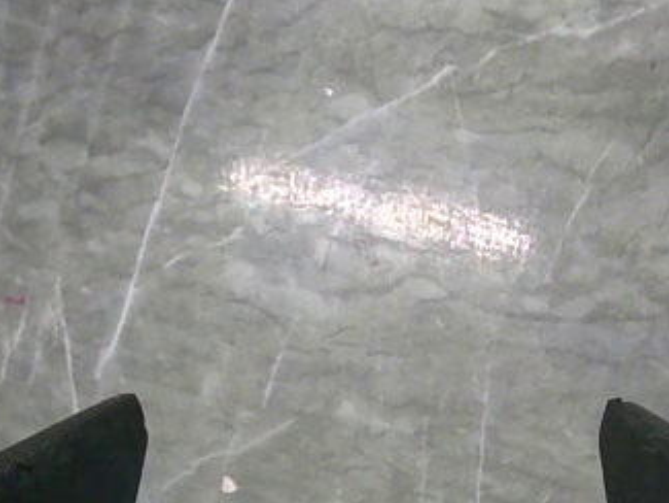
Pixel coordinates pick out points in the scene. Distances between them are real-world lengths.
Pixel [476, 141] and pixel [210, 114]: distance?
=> 10.6 centimetres.
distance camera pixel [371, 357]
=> 30.6 centimetres.
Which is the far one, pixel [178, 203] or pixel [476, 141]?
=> Pixel [178, 203].
